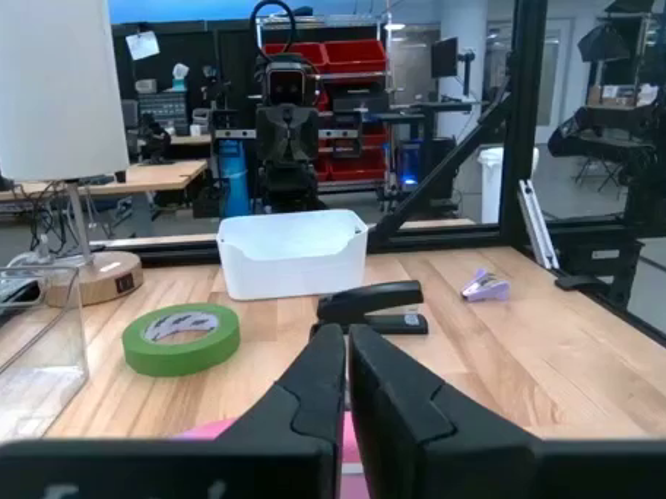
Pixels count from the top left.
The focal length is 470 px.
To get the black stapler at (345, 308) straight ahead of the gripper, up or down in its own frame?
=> down
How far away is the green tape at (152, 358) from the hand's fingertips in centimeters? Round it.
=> 38 cm
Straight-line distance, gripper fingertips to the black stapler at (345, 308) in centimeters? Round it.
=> 41 cm
